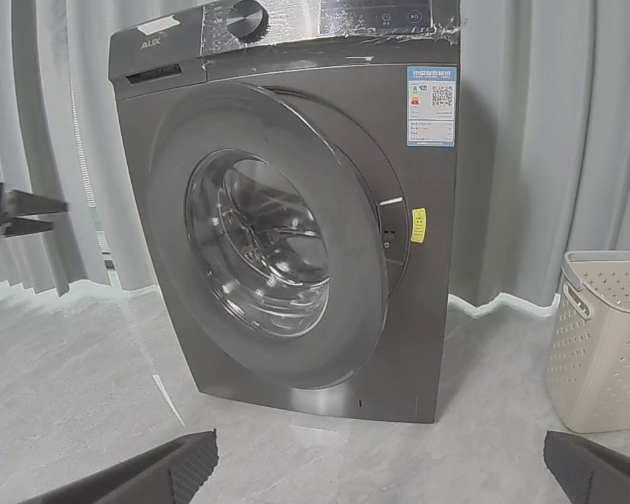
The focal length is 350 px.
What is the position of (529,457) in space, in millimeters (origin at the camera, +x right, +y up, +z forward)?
(435, -436, 565)

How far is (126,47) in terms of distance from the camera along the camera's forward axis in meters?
0.529

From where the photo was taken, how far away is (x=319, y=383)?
52.8 cm

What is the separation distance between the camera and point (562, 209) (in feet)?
2.934

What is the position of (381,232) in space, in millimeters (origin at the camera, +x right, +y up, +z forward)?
(106, 31, 543)

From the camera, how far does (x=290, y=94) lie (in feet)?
1.615

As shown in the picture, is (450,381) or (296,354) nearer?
(296,354)

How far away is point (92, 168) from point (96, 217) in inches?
8.24

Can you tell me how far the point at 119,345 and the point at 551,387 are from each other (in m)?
1.323

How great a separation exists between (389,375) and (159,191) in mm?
550

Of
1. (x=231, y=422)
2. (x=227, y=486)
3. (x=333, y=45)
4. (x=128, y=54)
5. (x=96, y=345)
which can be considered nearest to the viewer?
(x=333, y=45)

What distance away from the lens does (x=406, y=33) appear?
0.398m

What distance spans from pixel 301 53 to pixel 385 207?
0.848 ft

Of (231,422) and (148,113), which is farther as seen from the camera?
(231,422)

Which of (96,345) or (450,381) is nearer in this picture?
(450,381)

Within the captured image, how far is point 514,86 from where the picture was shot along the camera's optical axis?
813 mm

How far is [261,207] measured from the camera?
640 millimetres

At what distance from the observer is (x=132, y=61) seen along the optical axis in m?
0.530

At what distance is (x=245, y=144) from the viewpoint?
0.433m

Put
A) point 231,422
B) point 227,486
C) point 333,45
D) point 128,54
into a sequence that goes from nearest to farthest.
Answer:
point 333,45
point 128,54
point 227,486
point 231,422

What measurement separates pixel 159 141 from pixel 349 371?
47.5cm

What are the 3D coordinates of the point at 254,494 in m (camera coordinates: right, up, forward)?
(-0.135, -0.479, 0.605)

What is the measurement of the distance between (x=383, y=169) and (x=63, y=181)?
1398 millimetres
